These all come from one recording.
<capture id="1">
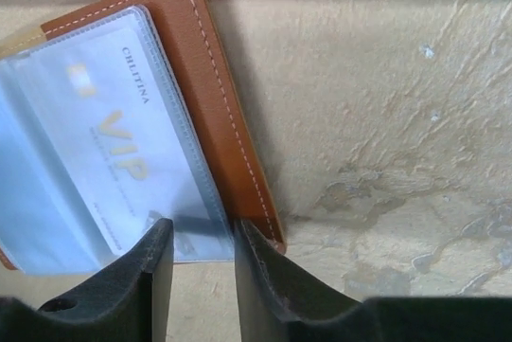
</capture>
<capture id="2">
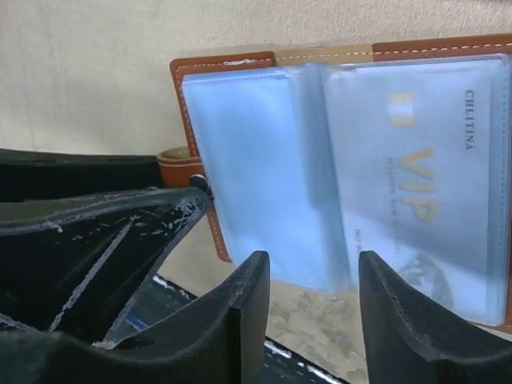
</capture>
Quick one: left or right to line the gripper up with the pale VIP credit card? right
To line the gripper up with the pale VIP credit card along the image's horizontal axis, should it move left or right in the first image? left
